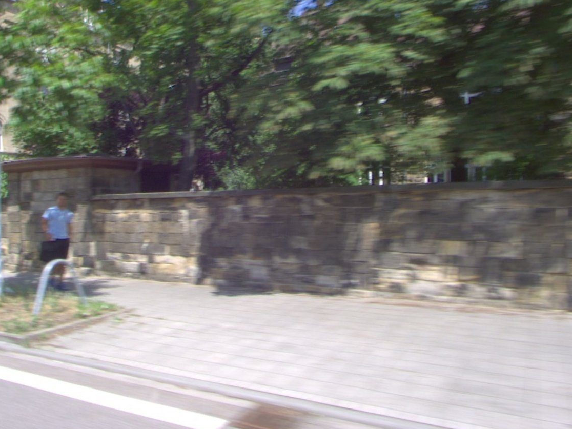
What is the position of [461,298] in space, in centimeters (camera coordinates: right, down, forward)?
(252, 118, 765)

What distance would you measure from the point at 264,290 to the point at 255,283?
0.23 meters

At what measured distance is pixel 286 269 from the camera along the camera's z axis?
879 centimetres

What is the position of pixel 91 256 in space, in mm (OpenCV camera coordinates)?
(-4329, 901, 10755)

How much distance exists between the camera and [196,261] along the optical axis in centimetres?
954

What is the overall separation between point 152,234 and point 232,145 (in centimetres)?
1600

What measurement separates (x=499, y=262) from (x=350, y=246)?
6.99 feet

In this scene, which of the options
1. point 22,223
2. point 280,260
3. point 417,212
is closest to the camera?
point 417,212

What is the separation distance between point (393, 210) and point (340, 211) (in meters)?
0.85

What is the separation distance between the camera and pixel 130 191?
465 inches

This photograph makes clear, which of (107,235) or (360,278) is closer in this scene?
(360,278)

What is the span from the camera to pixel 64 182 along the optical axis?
11168mm

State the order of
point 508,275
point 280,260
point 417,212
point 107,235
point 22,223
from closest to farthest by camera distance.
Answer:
point 508,275 → point 417,212 → point 280,260 → point 107,235 → point 22,223

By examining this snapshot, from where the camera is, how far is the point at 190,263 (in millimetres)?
9646

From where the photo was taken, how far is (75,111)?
7019 millimetres

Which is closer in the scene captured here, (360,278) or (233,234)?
(360,278)

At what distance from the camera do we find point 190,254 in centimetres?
961

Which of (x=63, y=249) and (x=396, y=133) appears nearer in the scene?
(x=396, y=133)

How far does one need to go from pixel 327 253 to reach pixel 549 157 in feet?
11.1

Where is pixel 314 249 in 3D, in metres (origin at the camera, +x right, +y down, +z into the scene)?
(0.46, 0.57, 8.56)

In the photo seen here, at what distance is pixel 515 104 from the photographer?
7.21 metres

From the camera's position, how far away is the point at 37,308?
6343 mm

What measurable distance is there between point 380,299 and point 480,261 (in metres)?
1.56
